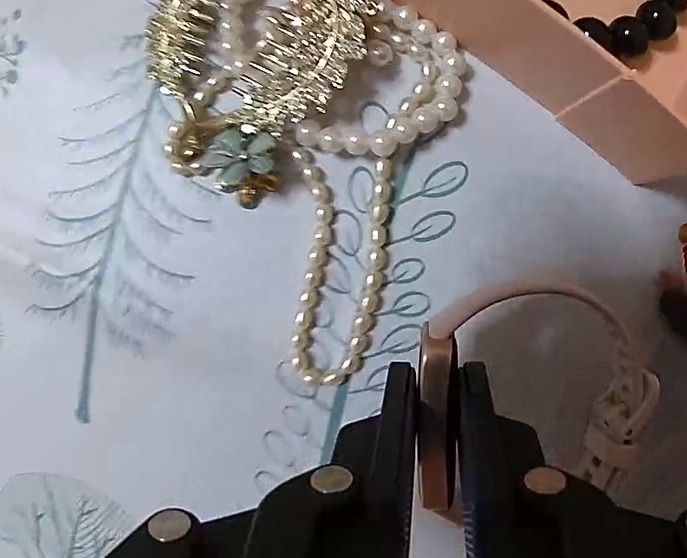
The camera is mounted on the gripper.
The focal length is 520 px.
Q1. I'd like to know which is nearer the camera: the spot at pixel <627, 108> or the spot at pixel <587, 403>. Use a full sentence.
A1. Of the spot at pixel <587, 403> and the spot at pixel <627, 108>, the one nearer the lens is the spot at pixel <627, 108>.

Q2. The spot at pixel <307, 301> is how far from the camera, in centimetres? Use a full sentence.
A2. From where the picture was taken, the spot at pixel <307, 301> is about 15.3 cm away.

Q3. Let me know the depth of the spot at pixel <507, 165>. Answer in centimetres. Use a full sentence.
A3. In this image, the depth of the spot at pixel <507, 165> is roughly 15.0 cm.

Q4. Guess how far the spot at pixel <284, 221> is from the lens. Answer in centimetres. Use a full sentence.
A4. The picture puts the spot at pixel <284, 221> at a depth of 15.3 cm.

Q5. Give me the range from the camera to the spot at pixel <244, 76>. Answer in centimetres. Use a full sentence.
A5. Relative to the camera, the spot at pixel <244, 76> sits at a depth of 15.0 cm.

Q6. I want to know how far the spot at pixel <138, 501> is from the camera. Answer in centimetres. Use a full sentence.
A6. The spot at pixel <138, 501> has a depth from the camera of 16.0 cm.

